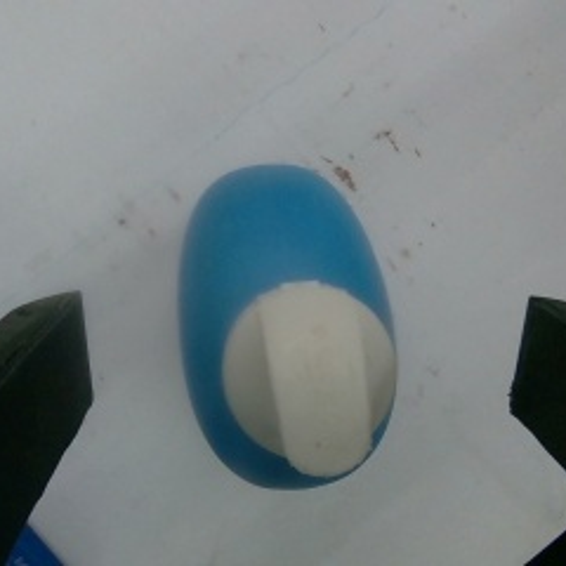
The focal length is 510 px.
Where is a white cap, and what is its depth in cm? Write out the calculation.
Position in the image: (312, 376)
Endpoints: (262, 447), (360, 300)
Apparent size = √((360 − 262)² + (447 − 300)²) = 177 px
Physical size ≈ 3.2 cm
Depth = focal length × physical size / apparent size = 510 × 3.2 / 177 = 9.2 cm
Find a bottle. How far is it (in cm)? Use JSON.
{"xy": [284, 319], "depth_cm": 9.1}
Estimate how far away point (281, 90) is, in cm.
28.5
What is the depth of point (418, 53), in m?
0.290
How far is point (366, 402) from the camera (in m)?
0.088
